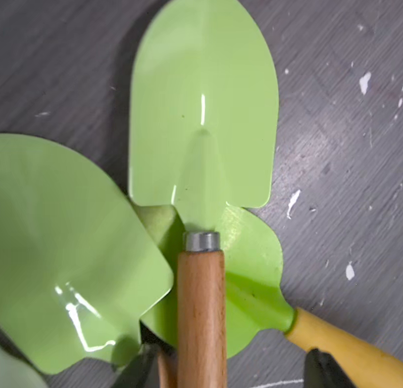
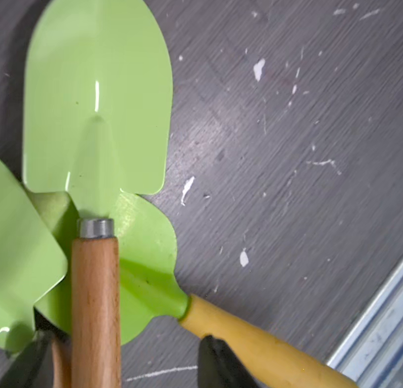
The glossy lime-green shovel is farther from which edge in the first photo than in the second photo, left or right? Left
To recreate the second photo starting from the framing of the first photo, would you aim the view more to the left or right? Right
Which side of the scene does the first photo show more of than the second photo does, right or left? Left
